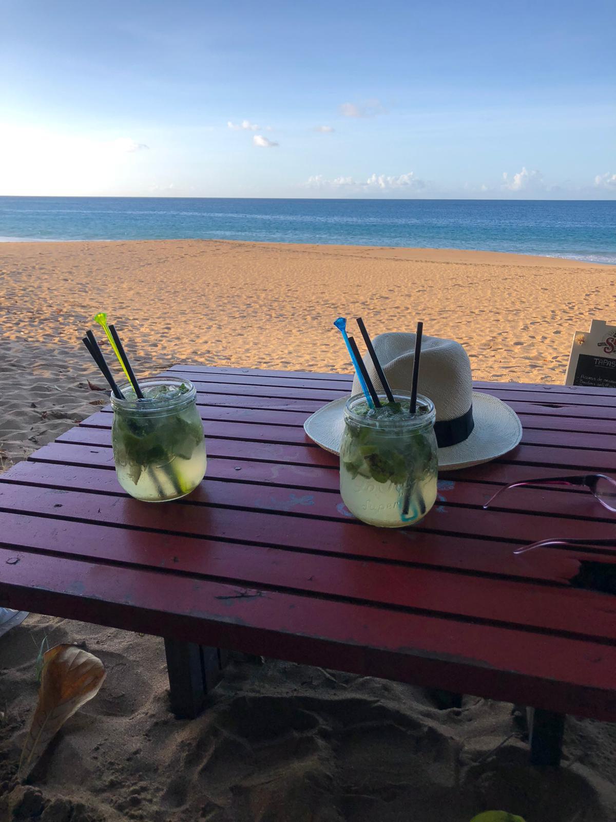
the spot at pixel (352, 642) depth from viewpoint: 58.7 cm
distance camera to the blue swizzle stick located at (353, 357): 69.7 cm
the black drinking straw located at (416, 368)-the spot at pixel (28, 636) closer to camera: The black drinking straw located at (416, 368)
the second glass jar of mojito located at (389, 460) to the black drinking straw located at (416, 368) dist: 8.2 cm
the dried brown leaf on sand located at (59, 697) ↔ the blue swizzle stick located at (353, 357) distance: 51.7 cm
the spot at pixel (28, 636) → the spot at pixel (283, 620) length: 56.9 cm
